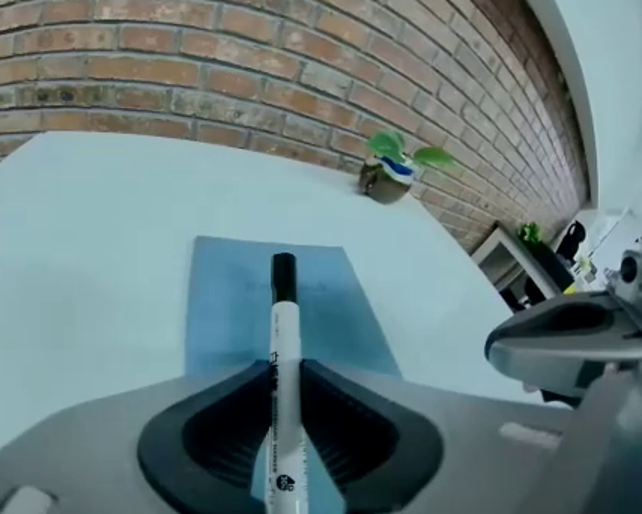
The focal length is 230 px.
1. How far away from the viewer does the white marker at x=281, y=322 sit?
125 mm
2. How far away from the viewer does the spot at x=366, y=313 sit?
198 mm
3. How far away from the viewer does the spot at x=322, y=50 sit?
367 mm
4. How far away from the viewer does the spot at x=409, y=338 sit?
209 mm
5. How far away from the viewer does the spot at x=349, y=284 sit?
214 mm
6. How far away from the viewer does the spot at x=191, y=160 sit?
277 mm
